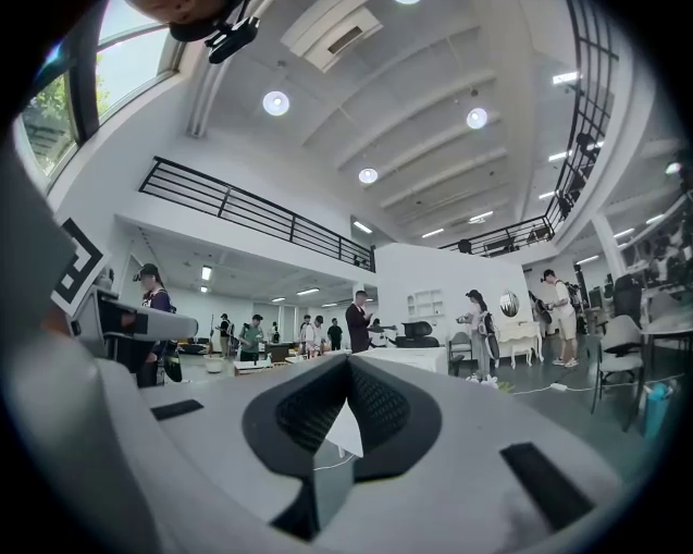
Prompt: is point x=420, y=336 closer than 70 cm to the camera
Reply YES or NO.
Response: NO

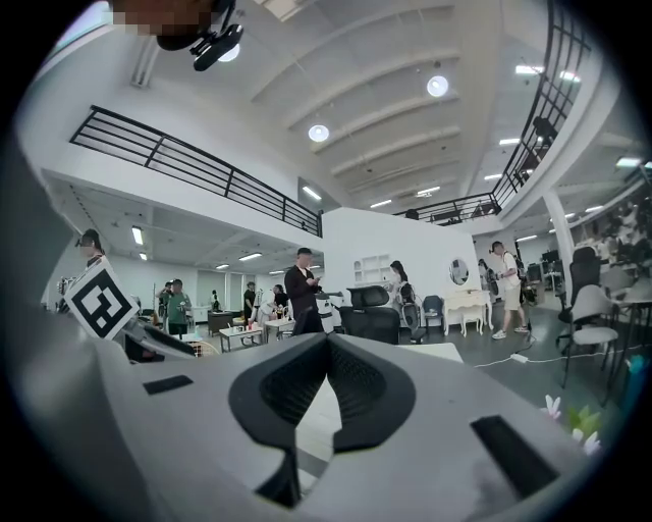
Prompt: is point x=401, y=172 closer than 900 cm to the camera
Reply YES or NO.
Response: YES

